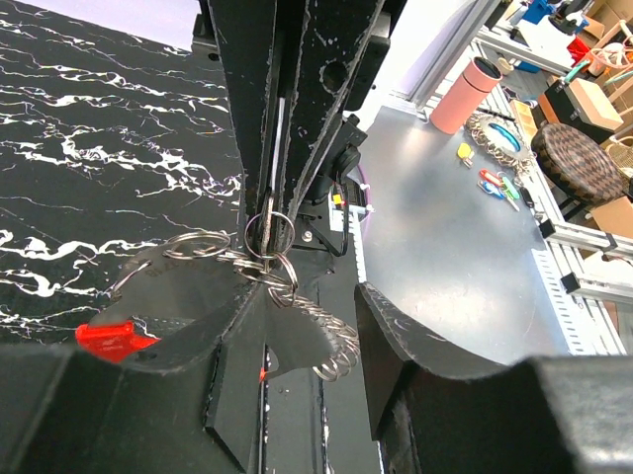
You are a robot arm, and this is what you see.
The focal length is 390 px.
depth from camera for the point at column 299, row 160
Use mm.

132

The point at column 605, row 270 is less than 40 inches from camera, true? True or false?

True.

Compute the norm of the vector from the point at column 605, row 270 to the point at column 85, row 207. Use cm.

85.9

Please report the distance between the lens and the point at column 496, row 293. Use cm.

58.1

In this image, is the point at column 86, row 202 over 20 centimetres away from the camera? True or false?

True.

